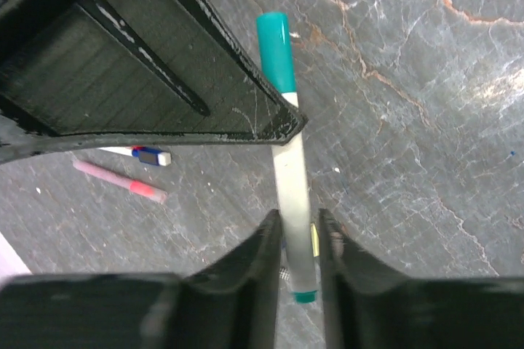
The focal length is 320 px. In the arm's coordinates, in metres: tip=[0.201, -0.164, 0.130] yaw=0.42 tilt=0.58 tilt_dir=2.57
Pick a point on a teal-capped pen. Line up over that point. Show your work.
Teal-capped pen: at (272, 22)
Spot straight below the gripper: (351, 143)
Error right in the picture ≈ -0.007 m
Error up in the picture ≈ 0.082 m
Picture right, in the arm's axes = (cos(yaw), sin(yaw)) = (cos(0.42), sin(0.42)) = (0.913, 0.408)
Picture up, in the arm's axes = (-sin(yaw), cos(yaw)) = (-0.408, 0.913)
Move = error right * picture right + error up * picture up = -0.007 * (0.913, 0.408) + 0.082 * (-0.408, 0.913) = (-0.040, 0.072) m
New position = tip + move = (0.201, -0.164) + (-0.040, 0.072) = (0.161, -0.092) m
Distance to move = sqrt((-0.040)^2 + 0.072^2) = 0.082 m
Lined up before moving (within 0.02 m)? 0.082 >= 0.02, so no
